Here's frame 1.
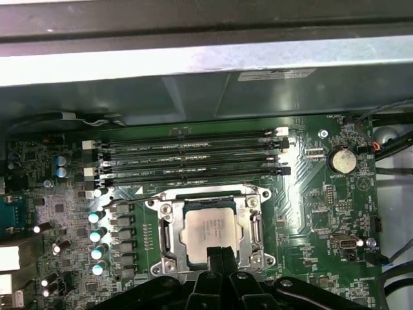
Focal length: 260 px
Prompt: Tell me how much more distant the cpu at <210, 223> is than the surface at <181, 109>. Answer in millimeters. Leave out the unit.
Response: 38

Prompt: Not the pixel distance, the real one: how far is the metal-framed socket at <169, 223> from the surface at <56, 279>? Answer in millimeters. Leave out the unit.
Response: 99

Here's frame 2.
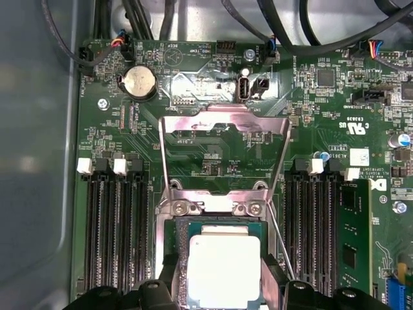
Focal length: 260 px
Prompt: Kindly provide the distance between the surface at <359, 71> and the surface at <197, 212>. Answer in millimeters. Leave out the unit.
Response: 144

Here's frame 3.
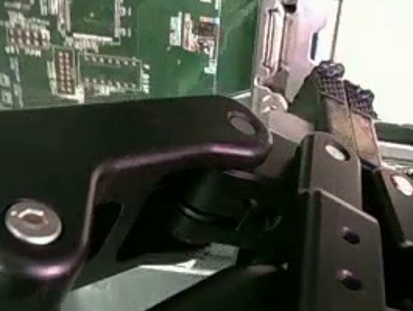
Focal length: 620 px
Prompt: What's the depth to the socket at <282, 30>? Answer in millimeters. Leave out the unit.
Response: 180

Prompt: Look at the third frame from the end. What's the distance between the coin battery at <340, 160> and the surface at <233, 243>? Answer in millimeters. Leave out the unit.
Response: 110

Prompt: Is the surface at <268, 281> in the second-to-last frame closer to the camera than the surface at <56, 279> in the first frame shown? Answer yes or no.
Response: yes

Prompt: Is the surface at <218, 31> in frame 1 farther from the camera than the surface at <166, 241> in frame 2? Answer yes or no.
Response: no

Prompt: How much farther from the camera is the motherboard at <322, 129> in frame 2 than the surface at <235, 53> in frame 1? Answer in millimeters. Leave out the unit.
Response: 107

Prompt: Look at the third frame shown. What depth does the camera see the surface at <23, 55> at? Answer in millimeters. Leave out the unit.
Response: 204

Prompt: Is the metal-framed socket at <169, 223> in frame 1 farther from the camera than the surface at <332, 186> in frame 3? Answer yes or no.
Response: yes

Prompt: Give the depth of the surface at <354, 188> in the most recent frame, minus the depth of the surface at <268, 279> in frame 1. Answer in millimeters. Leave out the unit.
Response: -104

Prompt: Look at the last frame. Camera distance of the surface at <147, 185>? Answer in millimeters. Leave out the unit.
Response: 98

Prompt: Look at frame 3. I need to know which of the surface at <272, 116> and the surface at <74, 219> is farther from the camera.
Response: surface at <272, 116>

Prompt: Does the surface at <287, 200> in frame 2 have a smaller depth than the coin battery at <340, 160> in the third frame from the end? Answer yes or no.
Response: yes

